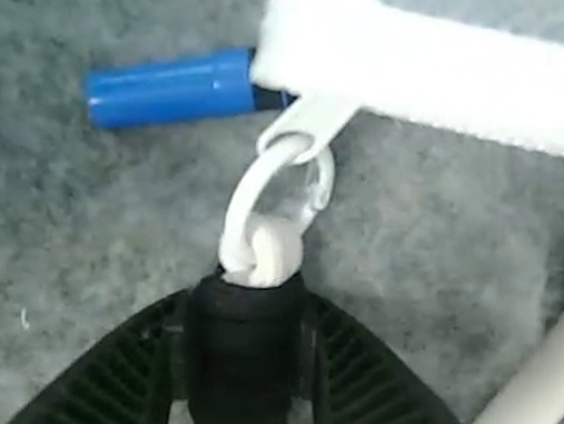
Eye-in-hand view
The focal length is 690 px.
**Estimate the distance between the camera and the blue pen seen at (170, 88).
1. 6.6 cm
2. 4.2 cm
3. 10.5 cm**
3

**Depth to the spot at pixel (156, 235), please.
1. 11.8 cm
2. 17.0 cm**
1

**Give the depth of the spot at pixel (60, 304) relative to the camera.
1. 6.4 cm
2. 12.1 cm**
2

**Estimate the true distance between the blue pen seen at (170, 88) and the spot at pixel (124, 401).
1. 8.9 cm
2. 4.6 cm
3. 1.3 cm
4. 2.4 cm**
2

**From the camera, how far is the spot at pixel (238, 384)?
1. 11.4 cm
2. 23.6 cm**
1

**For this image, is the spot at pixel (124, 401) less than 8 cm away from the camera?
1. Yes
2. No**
2

